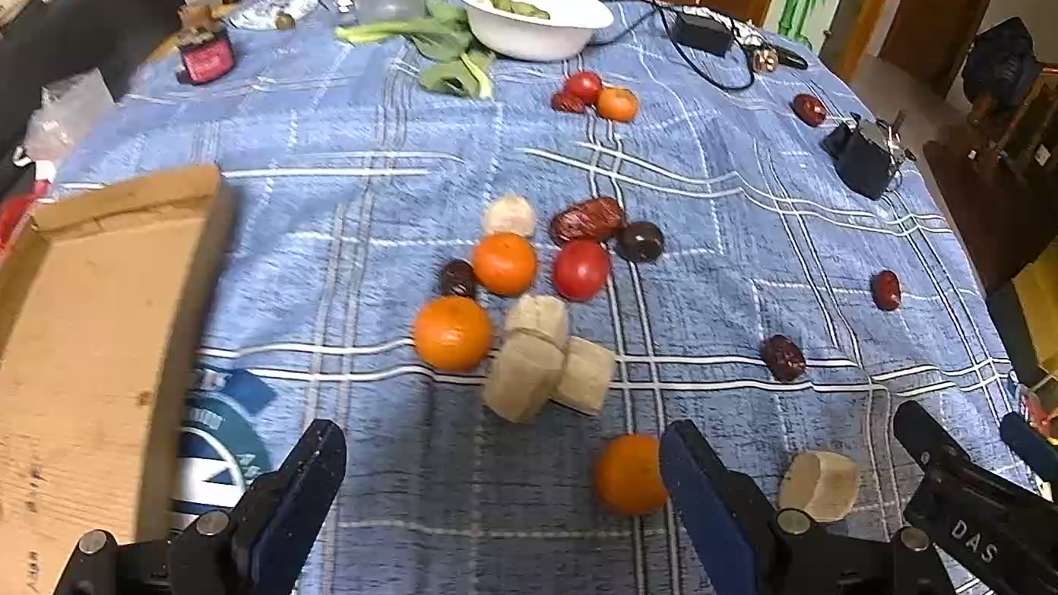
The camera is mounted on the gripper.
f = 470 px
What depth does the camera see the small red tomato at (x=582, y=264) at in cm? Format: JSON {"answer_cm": 23.1}
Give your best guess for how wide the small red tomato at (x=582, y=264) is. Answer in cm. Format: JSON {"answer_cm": 2.8}
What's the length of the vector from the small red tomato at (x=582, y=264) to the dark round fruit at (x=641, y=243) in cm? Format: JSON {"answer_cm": 4.6}
